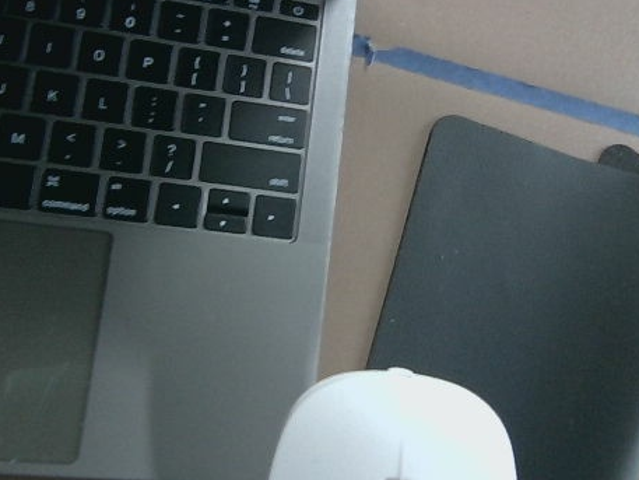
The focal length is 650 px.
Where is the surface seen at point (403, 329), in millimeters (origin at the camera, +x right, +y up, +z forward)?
(35, -38, 276)

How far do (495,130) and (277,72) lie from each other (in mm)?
102

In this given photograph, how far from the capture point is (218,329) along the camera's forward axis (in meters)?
0.26

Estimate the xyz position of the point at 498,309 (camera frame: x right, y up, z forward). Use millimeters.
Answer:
(78, -30, 282)

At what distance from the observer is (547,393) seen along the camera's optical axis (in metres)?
0.28

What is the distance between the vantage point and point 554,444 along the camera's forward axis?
0.28 metres

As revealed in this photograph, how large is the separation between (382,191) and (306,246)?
0.142 ft

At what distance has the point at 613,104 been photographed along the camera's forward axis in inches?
12.00

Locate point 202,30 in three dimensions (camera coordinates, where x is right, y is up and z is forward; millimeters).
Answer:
(-49, 87, 268)

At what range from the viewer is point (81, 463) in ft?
0.81

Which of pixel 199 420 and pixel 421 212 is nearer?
pixel 199 420

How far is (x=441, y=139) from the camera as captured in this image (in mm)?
287

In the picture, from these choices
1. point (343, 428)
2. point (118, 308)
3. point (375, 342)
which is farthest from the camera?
point (375, 342)

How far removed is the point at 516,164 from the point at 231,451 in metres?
0.17

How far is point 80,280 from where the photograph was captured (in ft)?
0.82

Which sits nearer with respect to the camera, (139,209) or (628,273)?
(139,209)

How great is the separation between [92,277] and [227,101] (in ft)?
0.29

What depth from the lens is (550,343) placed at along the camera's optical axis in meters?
0.28

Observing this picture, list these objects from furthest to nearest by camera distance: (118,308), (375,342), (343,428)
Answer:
(375,342) > (118,308) > (343,428)

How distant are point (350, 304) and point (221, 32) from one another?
4.93 inches

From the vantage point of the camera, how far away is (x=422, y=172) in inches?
11.17

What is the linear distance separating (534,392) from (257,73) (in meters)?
0.18

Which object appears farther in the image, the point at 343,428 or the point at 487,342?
the point at 487,342
